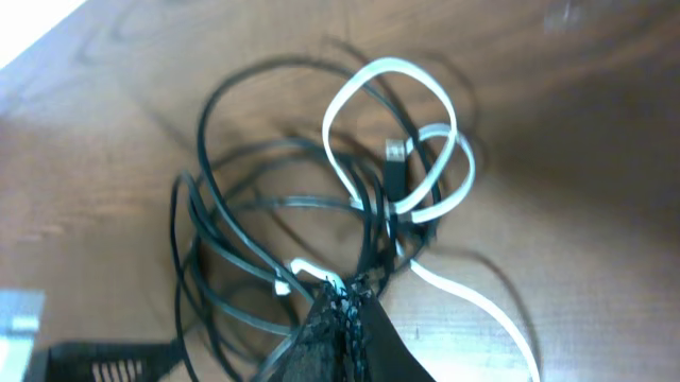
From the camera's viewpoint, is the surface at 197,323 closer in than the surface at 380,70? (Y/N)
N
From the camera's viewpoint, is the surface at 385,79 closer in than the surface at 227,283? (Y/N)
Y
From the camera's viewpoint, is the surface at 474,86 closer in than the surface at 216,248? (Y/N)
Y
